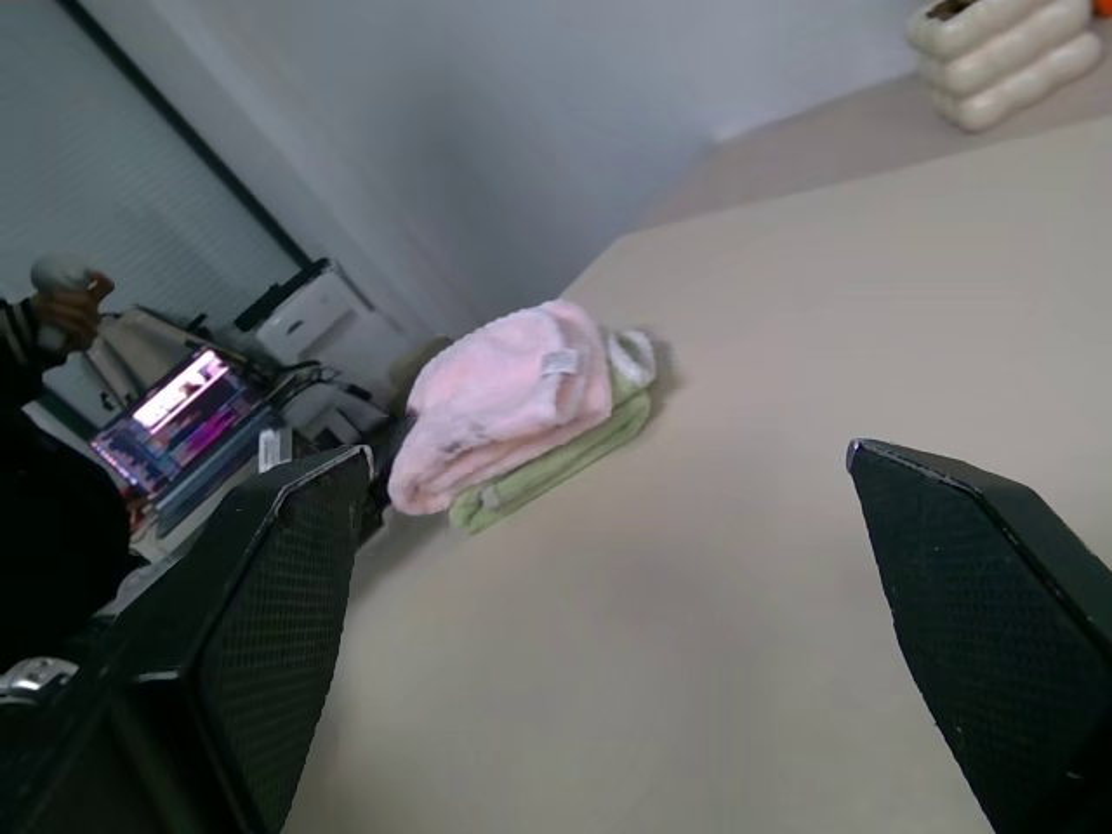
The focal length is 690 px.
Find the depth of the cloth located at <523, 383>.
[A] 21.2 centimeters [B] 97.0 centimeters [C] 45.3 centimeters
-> C
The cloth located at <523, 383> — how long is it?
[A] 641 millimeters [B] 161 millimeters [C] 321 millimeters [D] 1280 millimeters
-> B
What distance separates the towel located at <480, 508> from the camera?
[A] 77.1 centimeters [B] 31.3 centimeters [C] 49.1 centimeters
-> C
